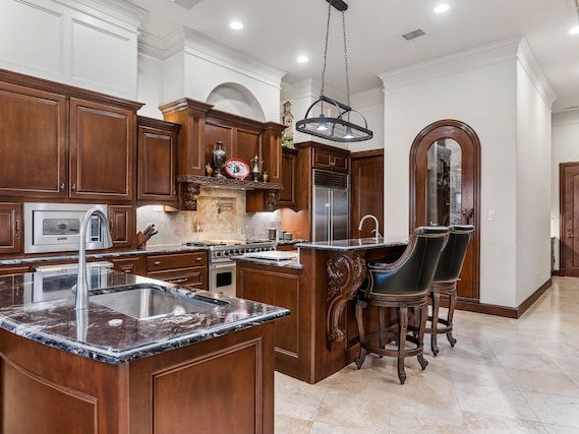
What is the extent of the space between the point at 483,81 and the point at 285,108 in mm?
2830

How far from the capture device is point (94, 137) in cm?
361

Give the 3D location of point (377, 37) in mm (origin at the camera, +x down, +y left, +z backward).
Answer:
(-2206, -1068, -4623)

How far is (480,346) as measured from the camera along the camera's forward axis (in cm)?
369

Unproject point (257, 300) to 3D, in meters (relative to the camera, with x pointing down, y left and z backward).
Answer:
(0.70, 0.27, -3.15)

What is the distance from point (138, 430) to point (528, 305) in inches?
220

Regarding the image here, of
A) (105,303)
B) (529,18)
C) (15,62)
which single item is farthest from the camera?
(529,18)

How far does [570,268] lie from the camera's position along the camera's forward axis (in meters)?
7.86

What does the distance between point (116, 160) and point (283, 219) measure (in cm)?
301

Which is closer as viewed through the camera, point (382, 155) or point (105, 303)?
point (105, 303)

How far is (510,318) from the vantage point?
467 cm

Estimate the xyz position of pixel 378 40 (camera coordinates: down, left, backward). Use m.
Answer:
(-2.21, -1.10, -4.70)

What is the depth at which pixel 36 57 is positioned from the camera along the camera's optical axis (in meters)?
3.28

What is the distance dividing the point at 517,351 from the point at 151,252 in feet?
12.1

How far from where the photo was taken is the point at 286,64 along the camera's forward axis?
5466 mm

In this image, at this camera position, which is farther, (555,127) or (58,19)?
(555,127)

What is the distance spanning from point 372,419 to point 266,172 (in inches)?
147

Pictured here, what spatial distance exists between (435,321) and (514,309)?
6.35 feet

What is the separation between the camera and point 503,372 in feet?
10.1

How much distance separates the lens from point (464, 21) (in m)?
4.29

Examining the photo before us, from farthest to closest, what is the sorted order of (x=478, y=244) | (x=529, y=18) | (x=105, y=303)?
(x=478, y=244) → (x=529, y=18) → (x=105, y=303)

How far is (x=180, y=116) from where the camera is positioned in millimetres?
4506

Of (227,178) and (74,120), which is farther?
(227,178)
